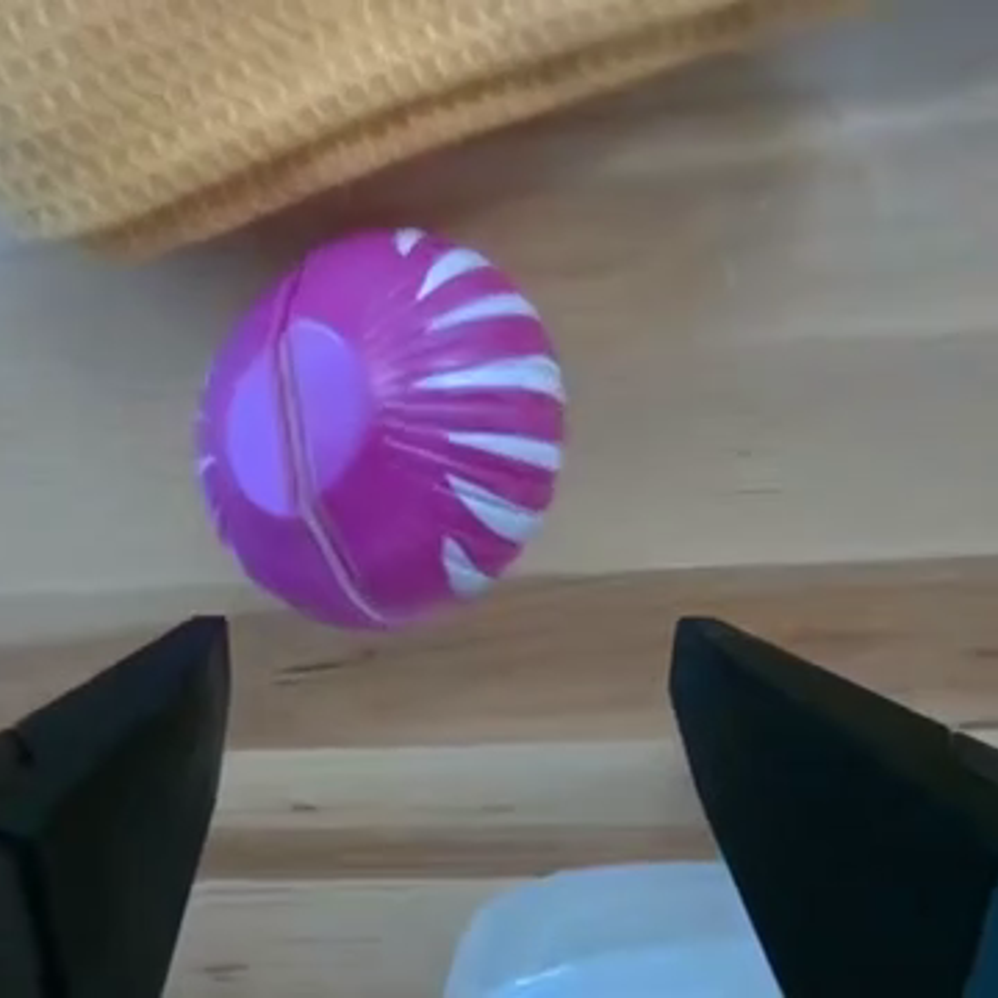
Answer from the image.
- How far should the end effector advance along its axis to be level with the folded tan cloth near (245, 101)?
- About 3.2 cm.
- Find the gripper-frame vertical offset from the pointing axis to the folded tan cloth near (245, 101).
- 6.6 cm up.
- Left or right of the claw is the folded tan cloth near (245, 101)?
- From what I can see, left.
